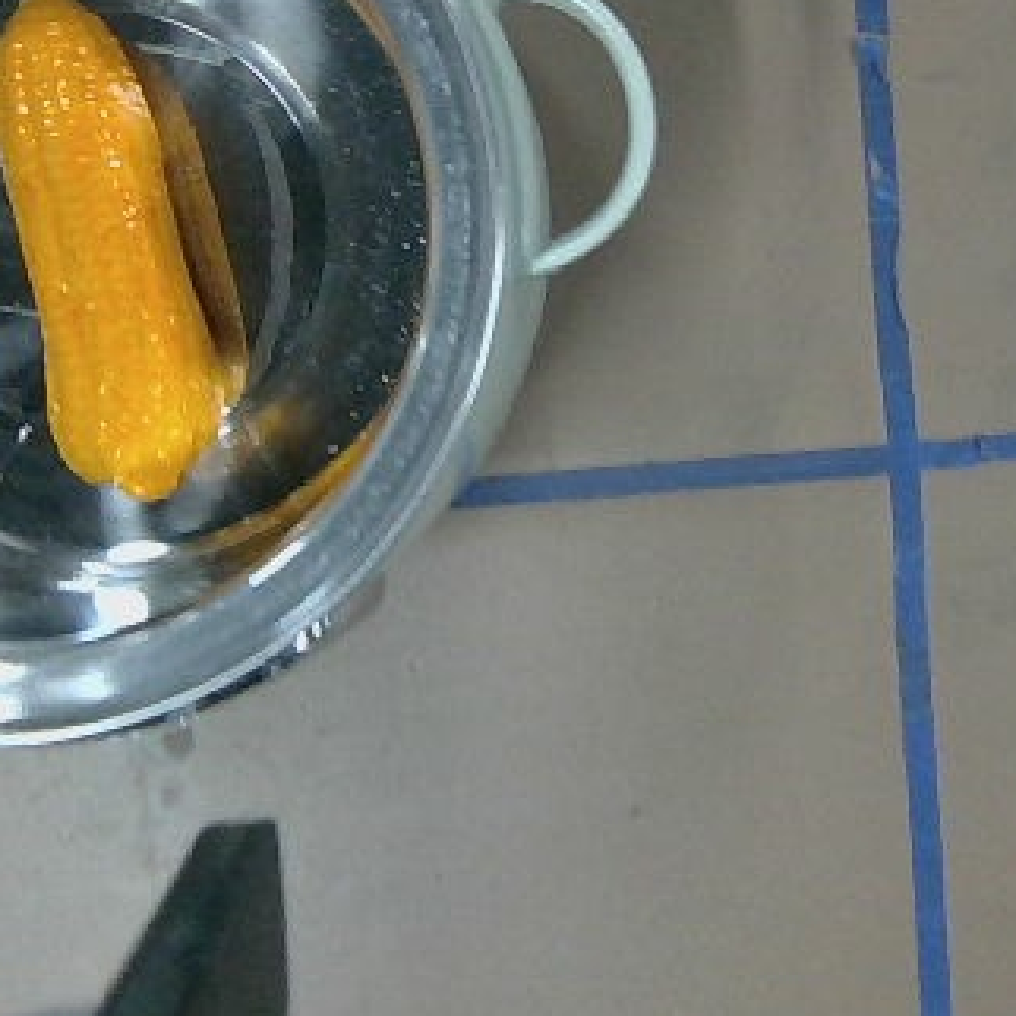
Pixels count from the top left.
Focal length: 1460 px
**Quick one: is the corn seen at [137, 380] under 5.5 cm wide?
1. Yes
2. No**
1

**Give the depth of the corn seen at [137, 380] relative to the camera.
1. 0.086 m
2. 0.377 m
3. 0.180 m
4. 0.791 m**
2

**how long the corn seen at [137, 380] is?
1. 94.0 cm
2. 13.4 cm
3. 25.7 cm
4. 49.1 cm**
2

